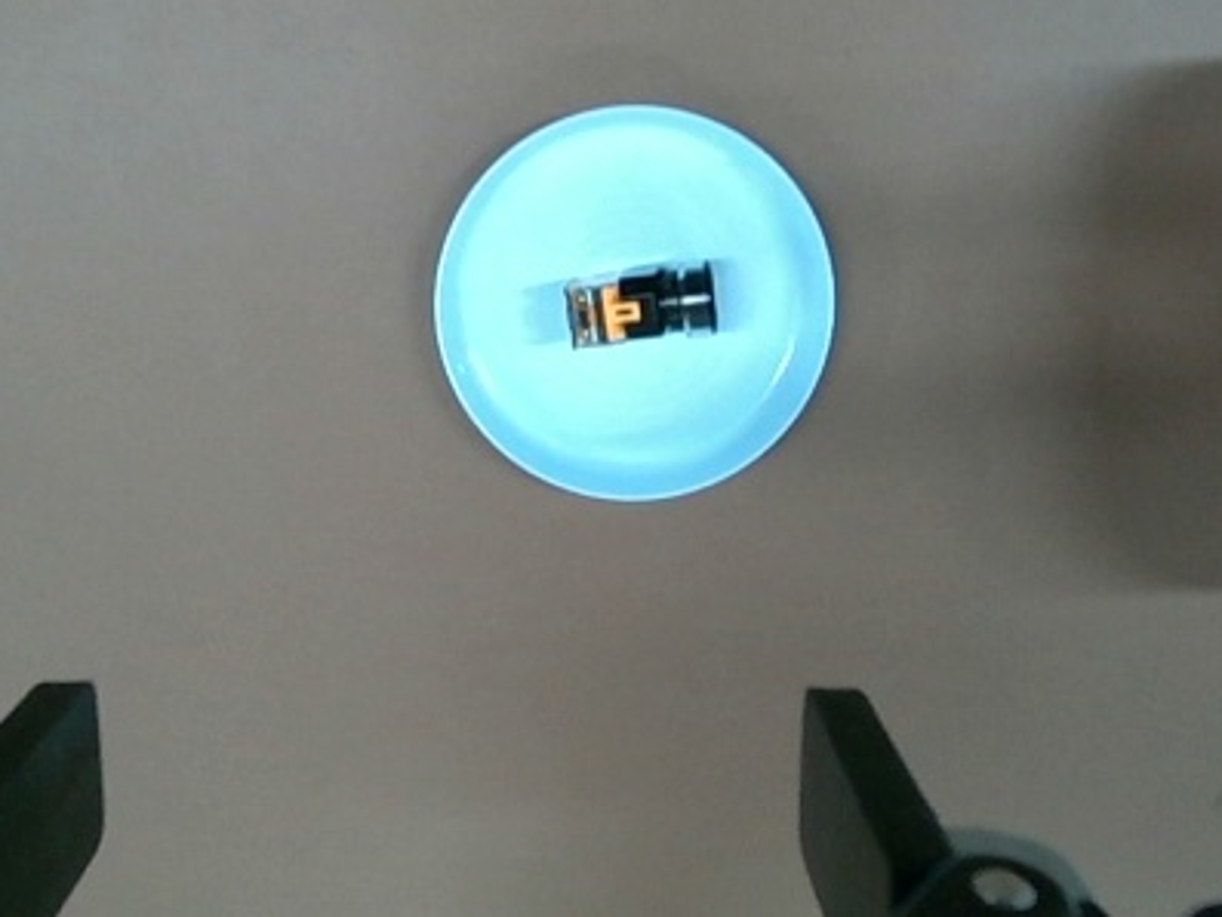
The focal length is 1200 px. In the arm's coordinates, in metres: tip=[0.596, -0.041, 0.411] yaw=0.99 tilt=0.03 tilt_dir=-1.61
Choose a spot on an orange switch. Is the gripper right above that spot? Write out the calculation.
Orange switch: pixel (641, 303)
Going straight down, the gripper lands at: (529, 342)
Offset right in the picture ≈ 0.051 m
Offset up in the picture ≈ 0.023 m
Picture right, in the arm's axes = (cos(yaw), sin(yaw)) = (cos(0.99), sin(0.99)) = (0.549, 0.836)
Picture up, in the arm's axes = (-sin(yaw), cos(yaw)) = (-0.836, 0.549)
Move = offset right × picture right + offset up × picture up = 0.051 × (0.549, 0.836) + 0.023 × (-0.836, 0.549) = (0.009, 0.055) m
New position = tip + move = (0.596, -0.041) + (0.009, 0.055) = (0.605, 0.014) m
Distance to move = √(0.009² + 0.055²) = 0.056 m
Lined up (within 0.02 m)? 0.056 ≥ 0.02, so no
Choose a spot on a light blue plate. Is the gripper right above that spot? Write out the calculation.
Light blue plate: pixel (549, 398)
Going straight down, the gripper lands at: (529, 342)
Offset right in the picture ≈ 0.010 m
Offset up in the picture ≈ -0.027 m
Picture right, in the arm's axes = (cos(yaw), sin(yaw)) = (cos(0.99), sin(0.99)) = (0.549, 0.836)
Picture up, in the arm's axes = (-sin(yaw), cos(yaw)) = (-0.836, 0.549)
Move = offset right × picture right + offset up × picture up = 0.010 × (0.549, 0.836) + (-0.027) × (-0.836, 0.549) = (0.028, -0.006) m
New position = tip + move = (0.596, -0.041) + (0.028, -0.006) = (0.624, -0.047) m
Distance to move = √(0.028² + (-0.006)²) = 0.029 m
Lined up (within 0.02 m)? 0.029 ≥ 0.02, so no
